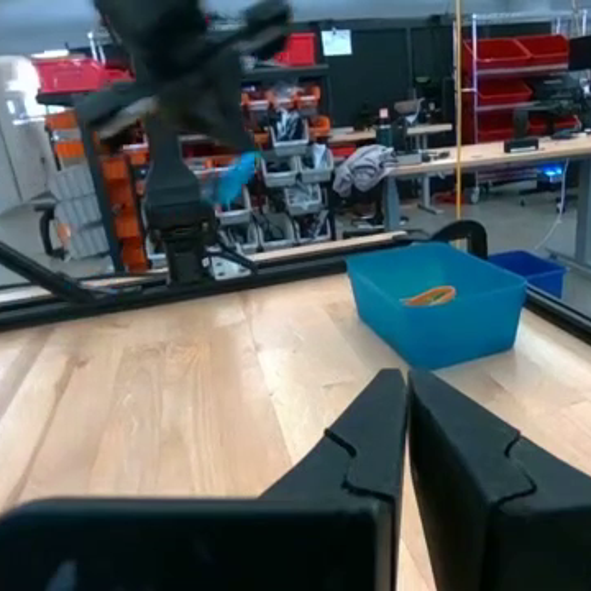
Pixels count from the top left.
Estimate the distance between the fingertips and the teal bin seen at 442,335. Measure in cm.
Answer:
The teal bin seen at 442,335 is located 37.4 cm from the end effector's fingertips.
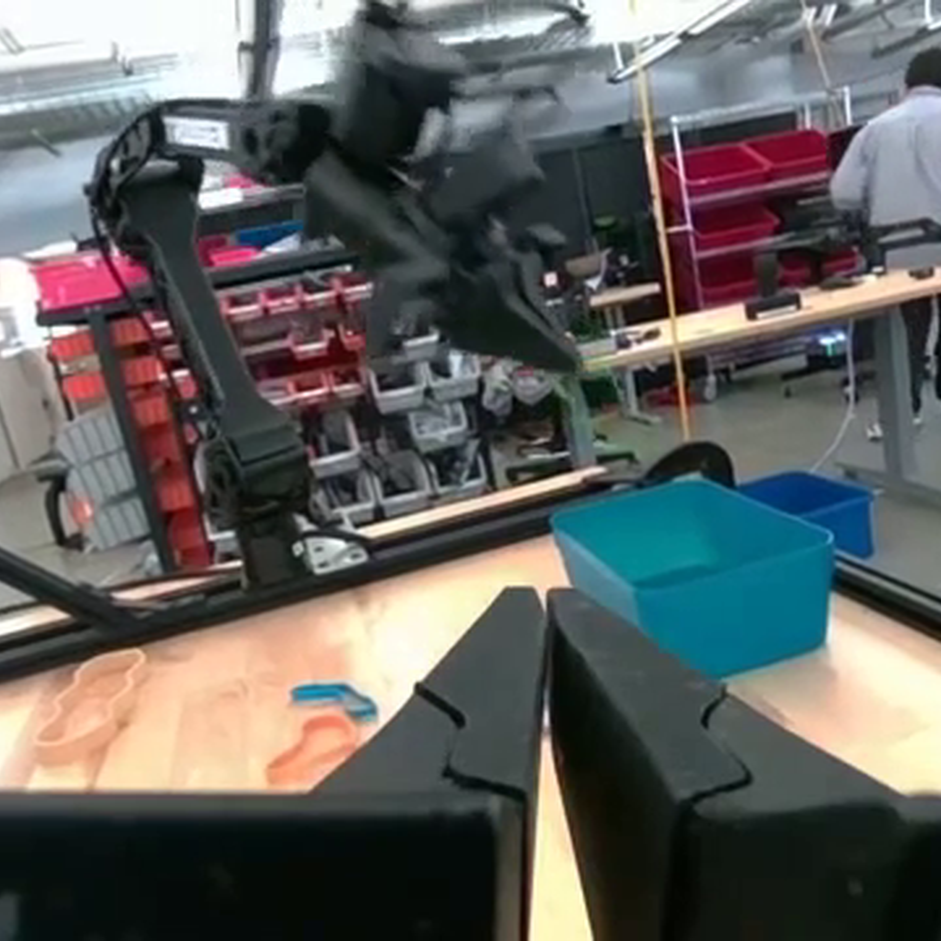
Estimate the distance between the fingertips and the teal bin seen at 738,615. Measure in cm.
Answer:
The teal bin seen at 738,615 is located 40.8 cm from the end effector's fingertips.
